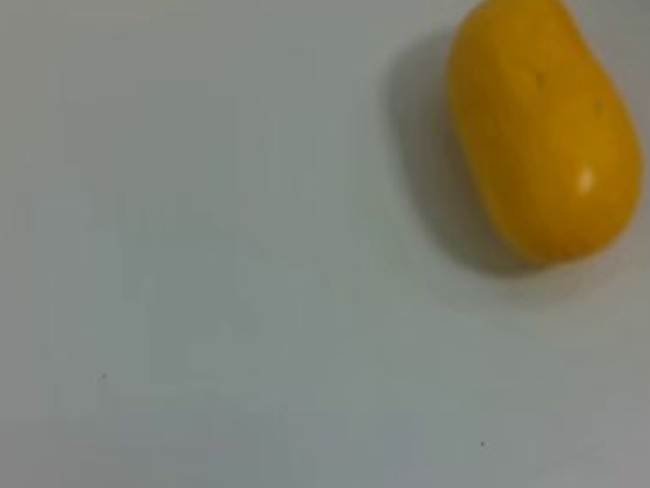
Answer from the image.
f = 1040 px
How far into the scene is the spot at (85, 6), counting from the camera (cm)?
45.4
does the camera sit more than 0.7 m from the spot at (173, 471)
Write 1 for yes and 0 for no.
0
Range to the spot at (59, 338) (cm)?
37.4
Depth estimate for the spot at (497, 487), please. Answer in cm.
35.1
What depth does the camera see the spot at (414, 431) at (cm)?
36.0
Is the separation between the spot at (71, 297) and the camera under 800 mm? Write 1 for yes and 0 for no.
1
